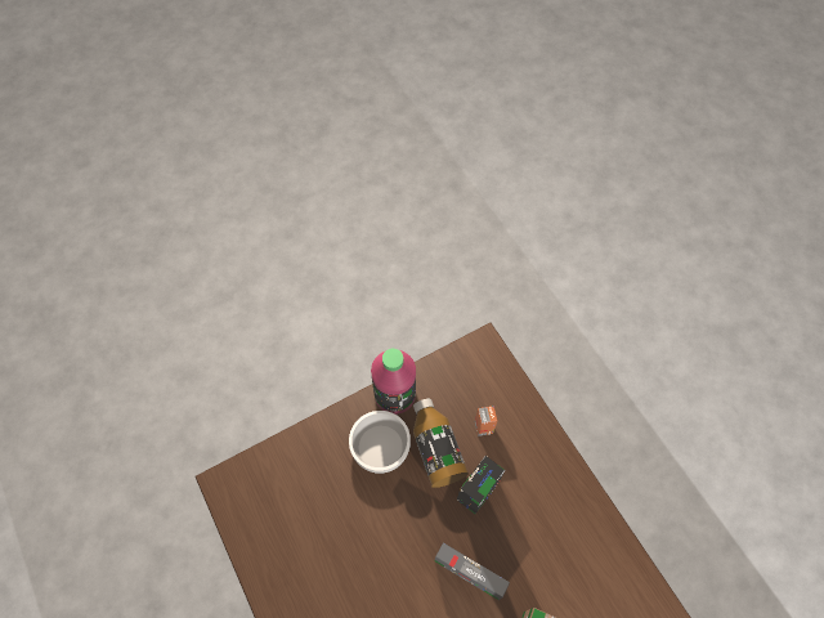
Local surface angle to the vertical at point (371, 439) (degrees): 90 degrees
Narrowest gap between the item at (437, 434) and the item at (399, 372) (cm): 0.8 centimeters
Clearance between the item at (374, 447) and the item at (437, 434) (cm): 0.7 centimeters
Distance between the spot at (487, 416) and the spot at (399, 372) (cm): 15.2 centimeters
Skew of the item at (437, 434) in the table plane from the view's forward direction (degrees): 19 degrees
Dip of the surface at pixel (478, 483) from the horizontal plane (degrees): 0 degrees
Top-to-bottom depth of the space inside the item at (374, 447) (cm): 3.9 centimeters
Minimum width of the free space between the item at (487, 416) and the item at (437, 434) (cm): 3.9 centimeters
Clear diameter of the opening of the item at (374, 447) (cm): 8.3 centimeters
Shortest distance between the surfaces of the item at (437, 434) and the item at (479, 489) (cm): 0.7 centimeters
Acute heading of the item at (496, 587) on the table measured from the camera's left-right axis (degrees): 30 degrees
